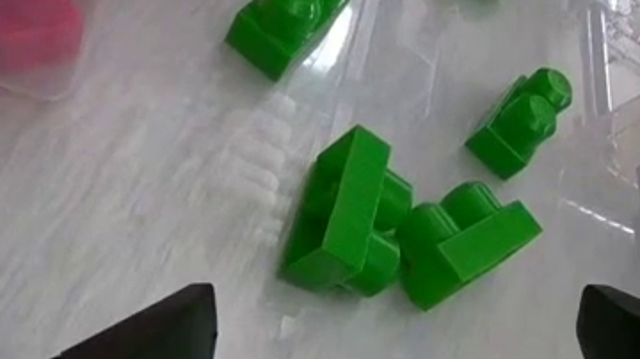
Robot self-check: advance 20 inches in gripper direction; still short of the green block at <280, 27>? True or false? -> false
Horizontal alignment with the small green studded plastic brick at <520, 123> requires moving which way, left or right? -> right
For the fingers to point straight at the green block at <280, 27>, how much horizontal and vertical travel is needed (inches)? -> left by 1.5, up by 1.9
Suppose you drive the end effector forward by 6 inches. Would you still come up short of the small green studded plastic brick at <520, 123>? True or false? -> true
